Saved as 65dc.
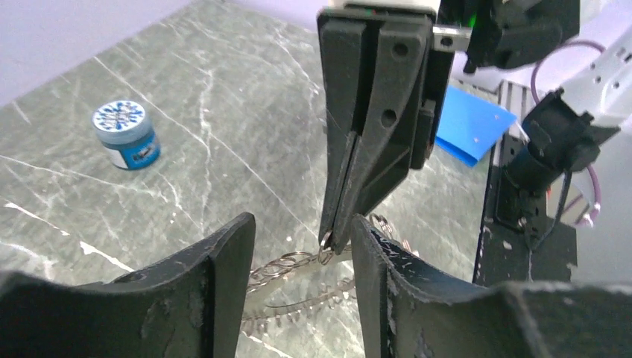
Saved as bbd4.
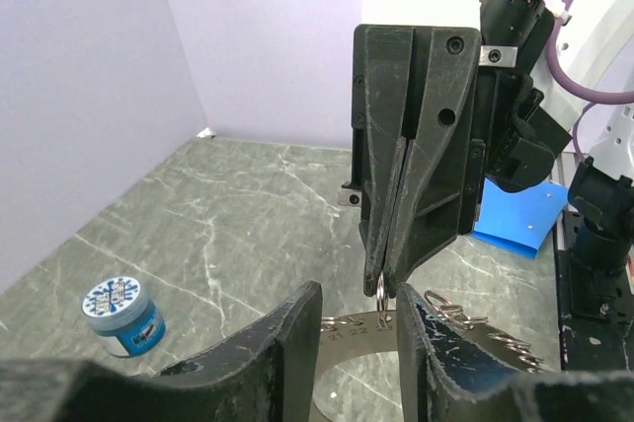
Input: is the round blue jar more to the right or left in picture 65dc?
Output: Left
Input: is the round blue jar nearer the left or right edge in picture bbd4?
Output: Left
